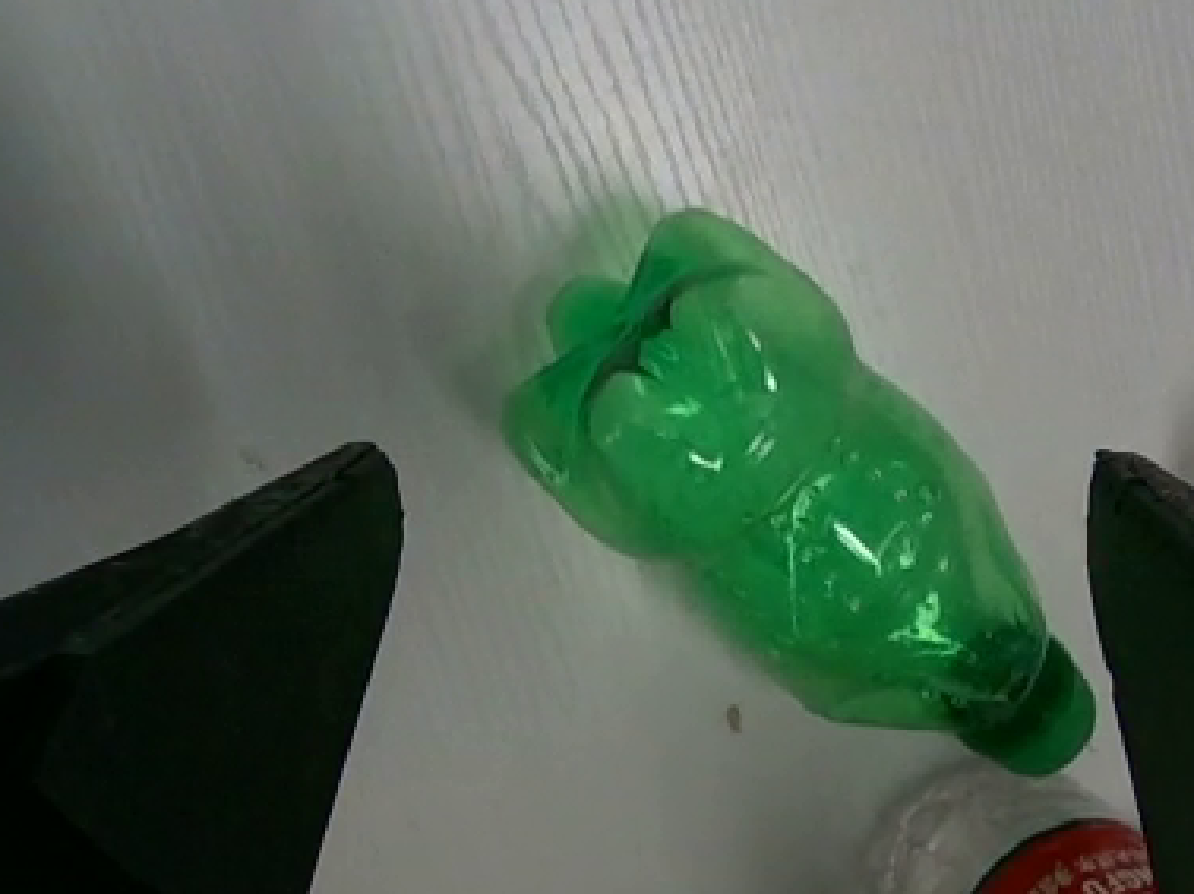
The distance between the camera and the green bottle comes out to 210 mm.
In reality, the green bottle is 57 mm wide.
